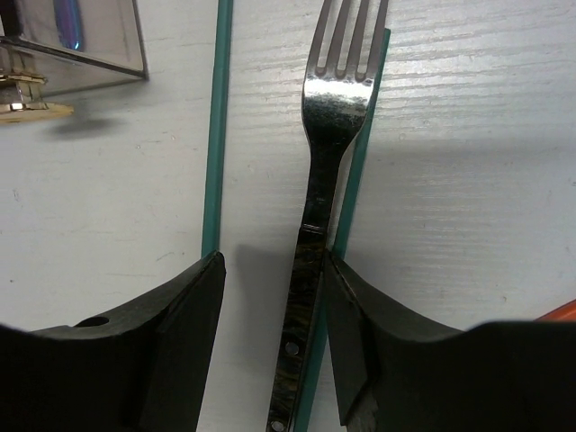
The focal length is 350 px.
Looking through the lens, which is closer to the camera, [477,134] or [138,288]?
[477,134]

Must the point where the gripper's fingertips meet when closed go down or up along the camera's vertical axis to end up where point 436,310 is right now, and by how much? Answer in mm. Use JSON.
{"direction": "down", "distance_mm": 22}

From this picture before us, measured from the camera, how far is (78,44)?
156 mm

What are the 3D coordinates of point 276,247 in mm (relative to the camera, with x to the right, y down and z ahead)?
(-5, 12, 160)

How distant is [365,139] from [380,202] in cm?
2.7

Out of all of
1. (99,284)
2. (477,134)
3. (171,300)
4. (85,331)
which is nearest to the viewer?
(85,331)

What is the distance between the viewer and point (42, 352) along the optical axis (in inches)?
1.73

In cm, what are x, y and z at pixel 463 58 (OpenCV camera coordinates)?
(6.5, -6.1, 13.0)

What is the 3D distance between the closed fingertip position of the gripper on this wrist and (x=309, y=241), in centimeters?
1.7

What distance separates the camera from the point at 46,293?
0.639ft

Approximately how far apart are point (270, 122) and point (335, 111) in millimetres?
29

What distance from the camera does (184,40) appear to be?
0.149m

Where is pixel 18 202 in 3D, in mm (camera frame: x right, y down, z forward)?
(-143, -10, 185)

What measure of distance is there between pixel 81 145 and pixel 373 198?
0.141m

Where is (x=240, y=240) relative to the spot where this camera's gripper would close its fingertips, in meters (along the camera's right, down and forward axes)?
(-0.016, -0.008, 0.014)

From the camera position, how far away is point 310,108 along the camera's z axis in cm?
13.5

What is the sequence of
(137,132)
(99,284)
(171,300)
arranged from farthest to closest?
(99,284)
(137,132)
(171,300)

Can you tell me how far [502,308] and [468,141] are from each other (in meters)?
0.071

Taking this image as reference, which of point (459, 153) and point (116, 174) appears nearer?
point (459, 153)

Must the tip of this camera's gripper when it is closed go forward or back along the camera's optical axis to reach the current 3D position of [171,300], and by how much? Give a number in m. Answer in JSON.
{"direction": "back", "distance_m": 0.058}

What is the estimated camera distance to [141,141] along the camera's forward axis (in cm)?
16.3

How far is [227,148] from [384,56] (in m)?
0.074

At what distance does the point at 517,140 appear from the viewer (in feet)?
0.432

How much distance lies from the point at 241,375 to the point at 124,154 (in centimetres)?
12.4

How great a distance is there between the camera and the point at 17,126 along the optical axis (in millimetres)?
175

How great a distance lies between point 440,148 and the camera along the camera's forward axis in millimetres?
138
